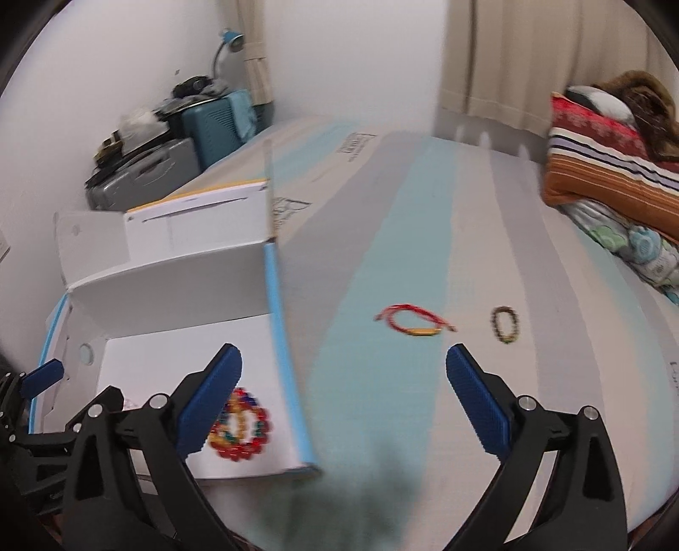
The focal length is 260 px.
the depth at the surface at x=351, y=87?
974 mm
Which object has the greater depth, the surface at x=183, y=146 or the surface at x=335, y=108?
the surface at x=335, y=108
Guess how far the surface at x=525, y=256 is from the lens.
474 mm
